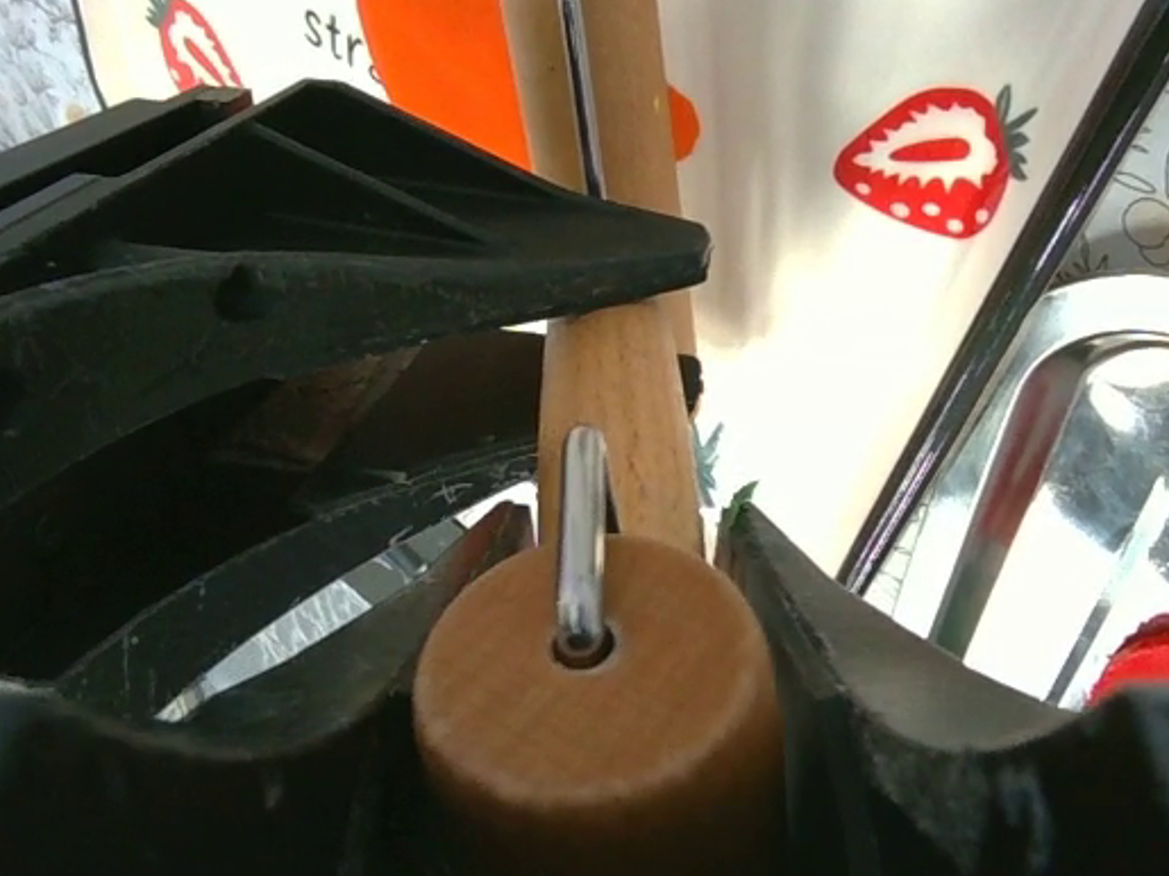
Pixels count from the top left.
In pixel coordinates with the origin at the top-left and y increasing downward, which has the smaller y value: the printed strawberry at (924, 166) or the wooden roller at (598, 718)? the printed strawberry
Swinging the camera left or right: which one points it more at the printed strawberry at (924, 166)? right
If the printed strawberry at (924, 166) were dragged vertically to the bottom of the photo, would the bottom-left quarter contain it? no
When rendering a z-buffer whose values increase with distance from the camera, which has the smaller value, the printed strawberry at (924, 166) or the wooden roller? the wooden roller
